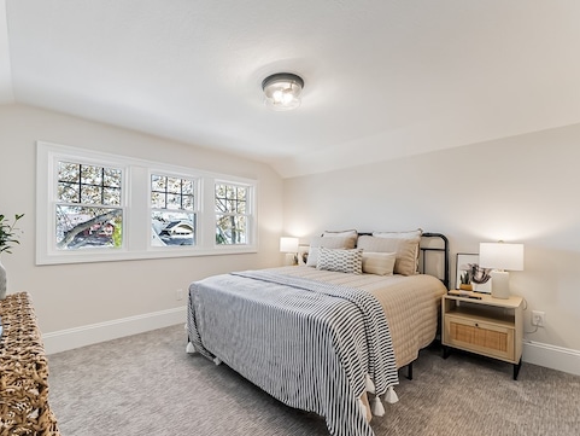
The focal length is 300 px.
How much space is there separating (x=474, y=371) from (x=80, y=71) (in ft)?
13.2

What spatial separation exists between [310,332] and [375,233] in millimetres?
2469

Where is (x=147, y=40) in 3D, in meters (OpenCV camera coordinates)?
(-0.89, -1.09, 1.78)

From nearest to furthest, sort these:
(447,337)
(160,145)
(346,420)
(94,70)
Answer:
(346,420) < (94,70) < (447,337) < (160,145)

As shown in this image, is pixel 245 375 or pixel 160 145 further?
pixel 160 145

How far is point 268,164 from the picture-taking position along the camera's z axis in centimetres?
499

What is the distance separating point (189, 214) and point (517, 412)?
3.69 metres

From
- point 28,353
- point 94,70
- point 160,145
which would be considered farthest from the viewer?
point 160,145

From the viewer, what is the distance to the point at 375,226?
13.4 feet

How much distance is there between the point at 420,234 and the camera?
3.57 m

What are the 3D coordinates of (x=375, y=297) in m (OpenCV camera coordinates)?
(0.60, 0.59, 2.23)

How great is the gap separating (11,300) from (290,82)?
2.27m

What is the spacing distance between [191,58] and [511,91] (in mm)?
2570

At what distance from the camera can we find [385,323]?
2156 mm

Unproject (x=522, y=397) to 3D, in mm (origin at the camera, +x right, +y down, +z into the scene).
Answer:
(1677, 1322, 2340)

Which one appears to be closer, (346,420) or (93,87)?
(346,420)

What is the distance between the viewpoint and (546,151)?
305 cm

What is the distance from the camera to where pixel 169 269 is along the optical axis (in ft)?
11.8

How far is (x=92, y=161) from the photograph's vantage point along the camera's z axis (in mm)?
2994

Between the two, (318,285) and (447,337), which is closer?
(318,285)

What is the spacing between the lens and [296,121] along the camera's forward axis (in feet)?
10.6

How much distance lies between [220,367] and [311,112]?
2.55 meters

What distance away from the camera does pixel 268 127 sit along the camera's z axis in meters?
3.37
